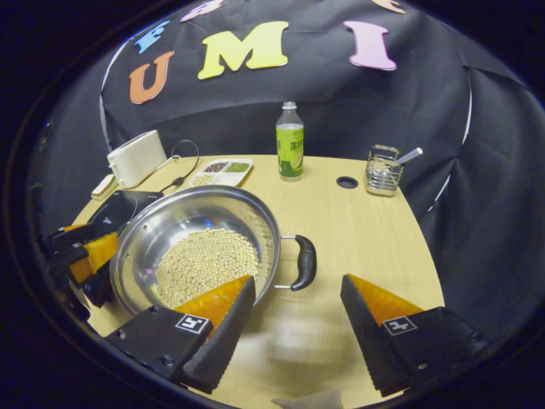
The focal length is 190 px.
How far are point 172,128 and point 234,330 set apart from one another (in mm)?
877

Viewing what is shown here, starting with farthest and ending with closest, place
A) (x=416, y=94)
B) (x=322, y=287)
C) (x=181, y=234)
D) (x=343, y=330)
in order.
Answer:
(x=416, y=94) > (x=181, y=234) > (x=322, y=287) > (x=343, y=330)

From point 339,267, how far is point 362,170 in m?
0.362

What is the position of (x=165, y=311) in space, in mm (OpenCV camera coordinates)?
(-63, 65, 71)

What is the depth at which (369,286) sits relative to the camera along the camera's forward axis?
10.2 cm

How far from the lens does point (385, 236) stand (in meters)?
0.282

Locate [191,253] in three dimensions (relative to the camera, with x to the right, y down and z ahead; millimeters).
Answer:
(-152, 99, 298)

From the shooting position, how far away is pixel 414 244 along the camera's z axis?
0.822 ft

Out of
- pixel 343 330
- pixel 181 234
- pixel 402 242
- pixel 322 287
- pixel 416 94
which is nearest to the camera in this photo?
pixel 343 330

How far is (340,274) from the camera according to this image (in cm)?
24.0

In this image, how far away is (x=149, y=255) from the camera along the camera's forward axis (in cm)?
27.2

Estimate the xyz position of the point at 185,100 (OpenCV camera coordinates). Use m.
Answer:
(-0.383, -0.488, 0.581)

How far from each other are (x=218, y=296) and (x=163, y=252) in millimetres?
259

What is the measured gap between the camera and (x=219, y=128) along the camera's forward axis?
65.7 cm

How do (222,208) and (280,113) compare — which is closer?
(222,208)

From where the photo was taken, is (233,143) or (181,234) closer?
(181,234)

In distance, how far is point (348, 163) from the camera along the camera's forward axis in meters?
0.518

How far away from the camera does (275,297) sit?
0.730ft

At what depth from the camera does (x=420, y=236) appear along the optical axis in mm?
260

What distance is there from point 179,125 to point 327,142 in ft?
2.107

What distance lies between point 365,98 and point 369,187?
1.337 feet

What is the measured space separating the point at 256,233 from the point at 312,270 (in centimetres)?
13.4

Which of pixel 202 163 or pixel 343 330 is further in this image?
pixel 202 163
